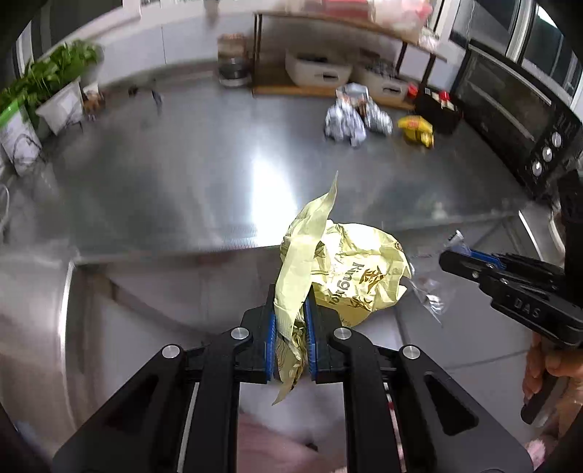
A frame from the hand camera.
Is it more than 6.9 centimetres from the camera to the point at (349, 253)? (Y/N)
Y
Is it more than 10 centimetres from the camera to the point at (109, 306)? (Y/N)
Y
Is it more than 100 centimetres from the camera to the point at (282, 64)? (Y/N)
N
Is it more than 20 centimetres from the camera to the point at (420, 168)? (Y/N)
Y
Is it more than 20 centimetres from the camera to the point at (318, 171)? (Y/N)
Y
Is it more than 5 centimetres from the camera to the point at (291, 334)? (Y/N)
Y
